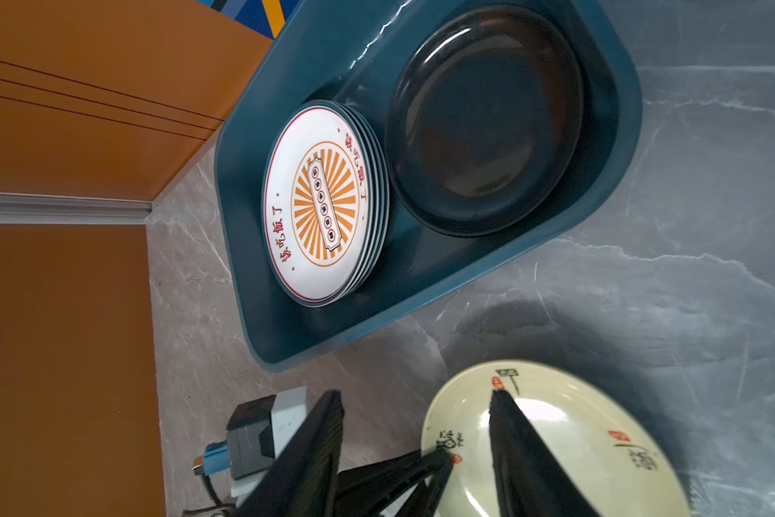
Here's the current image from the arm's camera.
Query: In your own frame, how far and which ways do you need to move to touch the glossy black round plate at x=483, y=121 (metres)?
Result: Right: 0.051 m, up: 0.044 m, forward: 0.170 m
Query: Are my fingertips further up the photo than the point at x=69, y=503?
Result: Yes
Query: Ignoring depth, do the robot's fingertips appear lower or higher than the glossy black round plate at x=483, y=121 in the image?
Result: Lower
